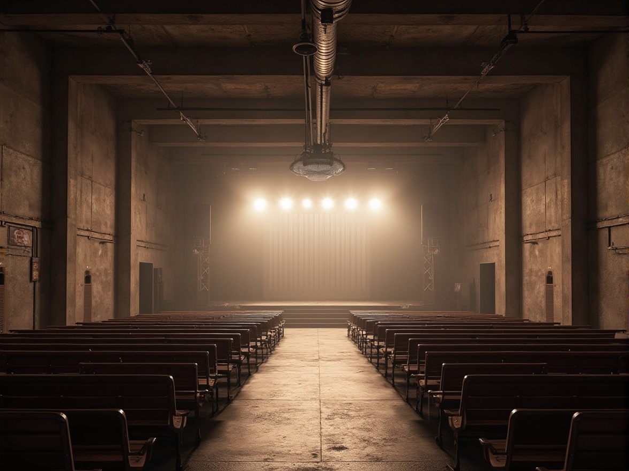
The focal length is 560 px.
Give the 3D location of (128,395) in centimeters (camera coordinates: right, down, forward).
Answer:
(-124, 107, 372)

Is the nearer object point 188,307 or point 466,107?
point 466,107

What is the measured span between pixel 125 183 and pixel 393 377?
36.0ft

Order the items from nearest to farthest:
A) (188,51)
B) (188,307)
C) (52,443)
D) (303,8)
(52,443) → (303,8) → (188,51) → (188,307)

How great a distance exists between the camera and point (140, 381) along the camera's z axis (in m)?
3.61

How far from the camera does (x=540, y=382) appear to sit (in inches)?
142

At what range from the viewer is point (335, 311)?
19156 millimetres

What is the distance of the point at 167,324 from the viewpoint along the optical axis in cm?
867

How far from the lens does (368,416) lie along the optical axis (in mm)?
5543

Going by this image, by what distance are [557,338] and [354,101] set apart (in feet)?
31.9

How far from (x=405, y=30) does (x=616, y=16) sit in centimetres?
370

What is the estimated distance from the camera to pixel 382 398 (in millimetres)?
6414

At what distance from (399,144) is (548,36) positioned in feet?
20.9

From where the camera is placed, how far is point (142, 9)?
31.0 ft

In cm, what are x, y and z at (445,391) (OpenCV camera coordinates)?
(108, 129, 460)

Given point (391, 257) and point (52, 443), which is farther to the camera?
point (391, 257)

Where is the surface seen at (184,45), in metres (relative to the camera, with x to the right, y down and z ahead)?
(-2.80, -4.08, 11.92)

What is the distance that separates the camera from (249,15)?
30.7ft

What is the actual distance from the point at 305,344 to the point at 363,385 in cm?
544

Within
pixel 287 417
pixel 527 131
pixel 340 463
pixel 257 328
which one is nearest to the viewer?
pixel 340 463

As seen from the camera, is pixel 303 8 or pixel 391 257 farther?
pixel 391 257

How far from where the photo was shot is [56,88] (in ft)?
39.3

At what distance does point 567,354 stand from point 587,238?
7.88 metres
